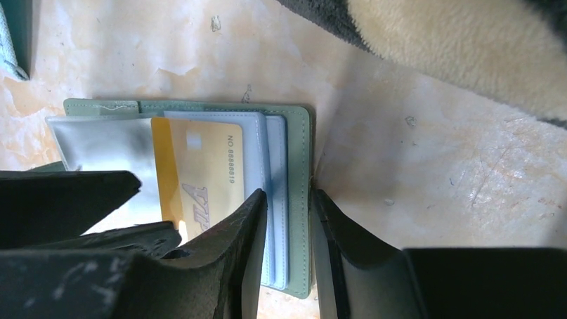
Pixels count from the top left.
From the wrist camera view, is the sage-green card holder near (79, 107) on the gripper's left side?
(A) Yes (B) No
A
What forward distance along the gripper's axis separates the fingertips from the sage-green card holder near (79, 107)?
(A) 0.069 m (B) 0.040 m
A
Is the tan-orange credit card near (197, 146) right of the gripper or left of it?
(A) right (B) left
B
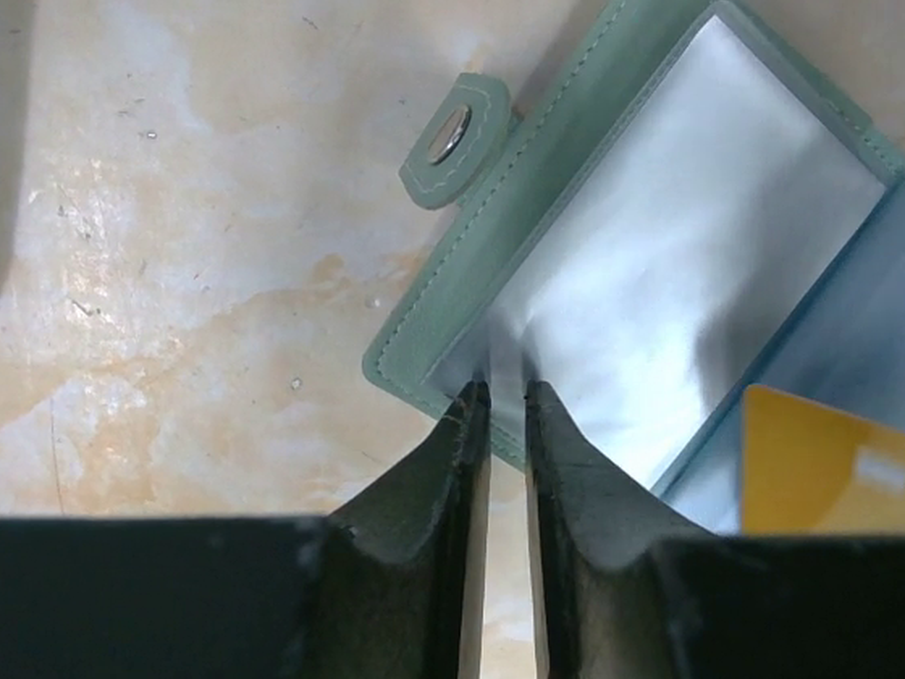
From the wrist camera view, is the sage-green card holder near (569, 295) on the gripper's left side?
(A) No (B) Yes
A
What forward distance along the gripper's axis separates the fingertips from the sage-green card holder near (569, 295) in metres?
0.014 m
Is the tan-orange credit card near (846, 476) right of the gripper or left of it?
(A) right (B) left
A
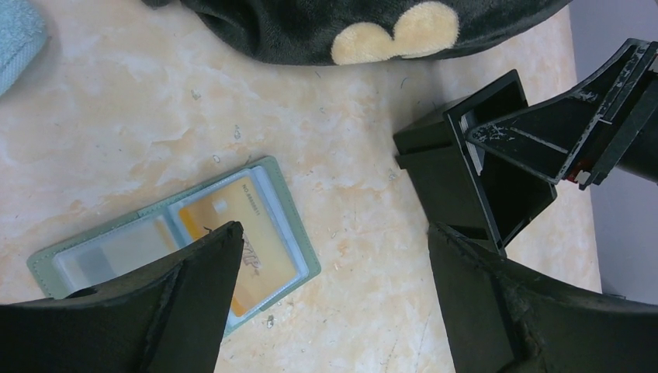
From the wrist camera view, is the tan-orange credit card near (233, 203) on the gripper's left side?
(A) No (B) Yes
B
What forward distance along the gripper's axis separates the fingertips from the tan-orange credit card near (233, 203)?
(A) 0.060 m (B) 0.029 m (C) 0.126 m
A
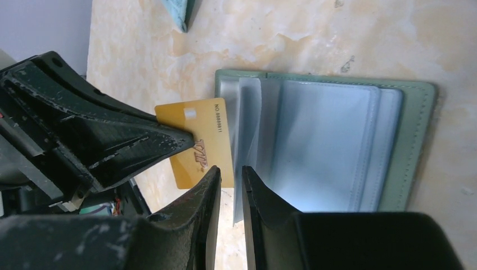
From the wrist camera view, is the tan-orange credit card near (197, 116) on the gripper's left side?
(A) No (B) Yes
B
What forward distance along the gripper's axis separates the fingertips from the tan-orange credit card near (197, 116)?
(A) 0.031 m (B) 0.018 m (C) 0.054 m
C
